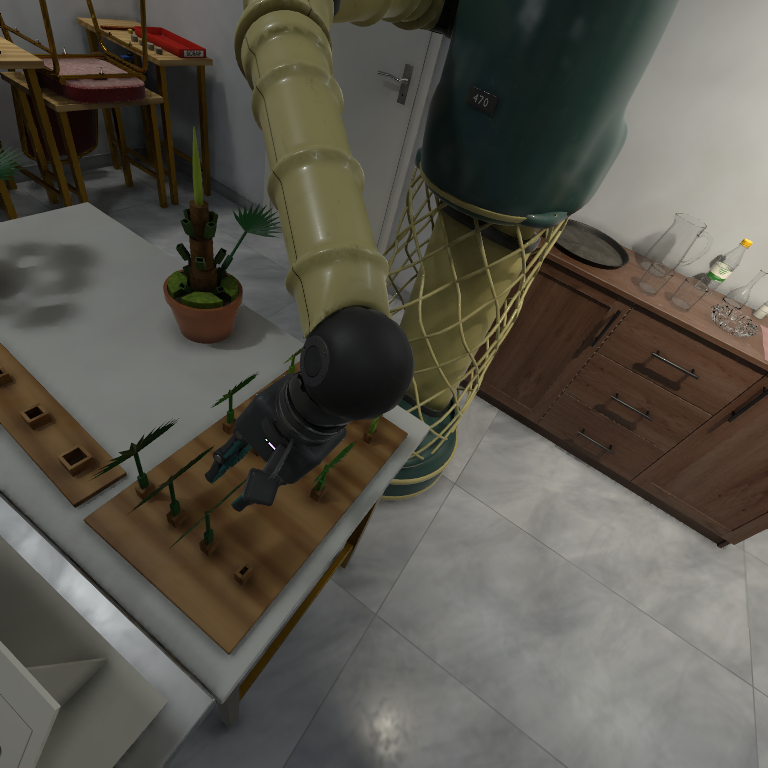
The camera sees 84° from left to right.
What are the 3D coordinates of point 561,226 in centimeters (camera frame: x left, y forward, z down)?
(-46.3, 111.0, -41.1)

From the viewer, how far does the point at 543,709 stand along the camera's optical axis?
1.264m

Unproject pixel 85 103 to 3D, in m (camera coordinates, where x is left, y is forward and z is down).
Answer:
(1.344, 1.917, -1.263)

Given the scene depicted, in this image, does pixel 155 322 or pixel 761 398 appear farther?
pixel 761 398

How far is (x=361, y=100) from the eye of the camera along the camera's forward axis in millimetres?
2039

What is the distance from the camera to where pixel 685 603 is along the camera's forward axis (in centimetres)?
162.0

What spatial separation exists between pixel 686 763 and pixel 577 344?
1.356 metres

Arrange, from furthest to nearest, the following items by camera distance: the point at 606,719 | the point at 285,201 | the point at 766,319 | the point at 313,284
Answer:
1. the point at 766,319
2. the point at 606,719
3. the point at 285,201
4. the point at 313,284

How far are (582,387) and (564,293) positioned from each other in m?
0.414

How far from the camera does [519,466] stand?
1.881 meters

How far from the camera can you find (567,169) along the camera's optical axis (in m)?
0.861

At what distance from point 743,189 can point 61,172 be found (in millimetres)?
2856

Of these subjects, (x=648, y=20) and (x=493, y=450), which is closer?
(x=648, y=20)

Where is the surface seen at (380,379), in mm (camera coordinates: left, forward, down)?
(2, 292, -3)

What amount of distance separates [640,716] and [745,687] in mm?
467

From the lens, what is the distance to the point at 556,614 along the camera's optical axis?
1.469 metres

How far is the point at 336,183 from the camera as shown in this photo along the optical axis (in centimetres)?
33.5

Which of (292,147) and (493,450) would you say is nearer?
(292,147)

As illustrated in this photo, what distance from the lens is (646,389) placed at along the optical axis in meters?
1.630

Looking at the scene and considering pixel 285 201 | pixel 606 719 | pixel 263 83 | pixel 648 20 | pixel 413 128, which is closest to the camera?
pixel 285 201

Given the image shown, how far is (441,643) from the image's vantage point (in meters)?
1.318

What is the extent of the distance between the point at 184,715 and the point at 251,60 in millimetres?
670

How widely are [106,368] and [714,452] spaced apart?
199.2 centimetres
